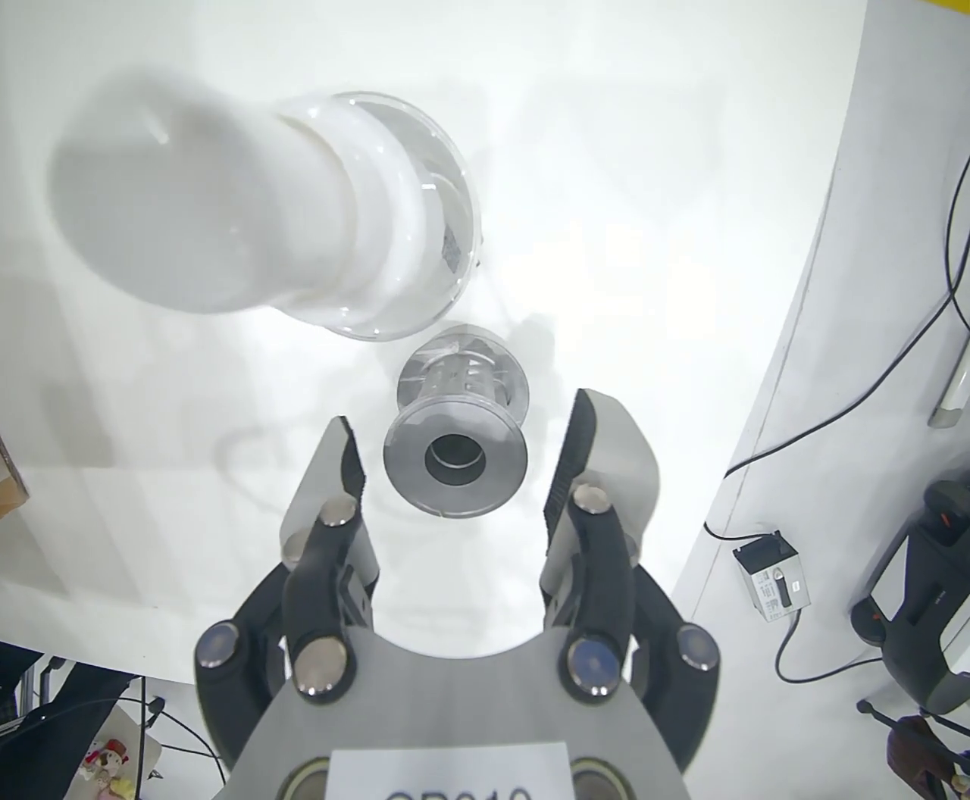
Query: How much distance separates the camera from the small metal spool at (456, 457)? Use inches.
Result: about 4.7 inches
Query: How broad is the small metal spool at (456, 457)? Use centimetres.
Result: about 3.8 centimetres
